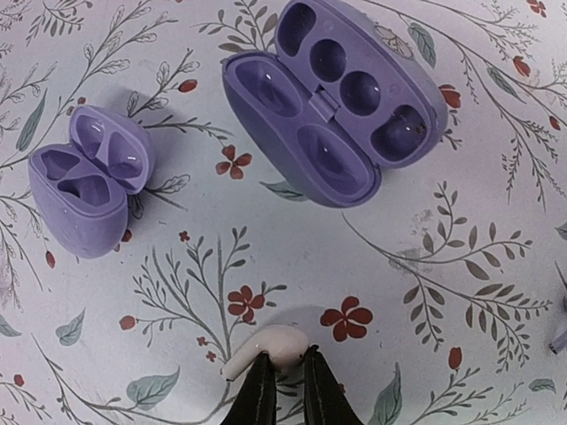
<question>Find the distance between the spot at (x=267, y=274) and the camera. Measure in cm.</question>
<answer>Close to 10.1 cm.</answer>
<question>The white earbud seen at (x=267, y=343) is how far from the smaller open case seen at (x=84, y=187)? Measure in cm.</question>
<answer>They're about 8.1 cm apart.</answer>
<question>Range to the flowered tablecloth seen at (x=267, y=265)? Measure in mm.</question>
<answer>Maybe 102 mm.</answer>
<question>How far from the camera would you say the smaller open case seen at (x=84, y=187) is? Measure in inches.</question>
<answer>The smaller open case seen at (x=84, y=187) sits about 3.4 in away.</answer>
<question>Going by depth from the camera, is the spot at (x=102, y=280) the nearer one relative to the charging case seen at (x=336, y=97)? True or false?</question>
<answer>false</answer>
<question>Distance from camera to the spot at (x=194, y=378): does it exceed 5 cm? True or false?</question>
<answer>true</answer>
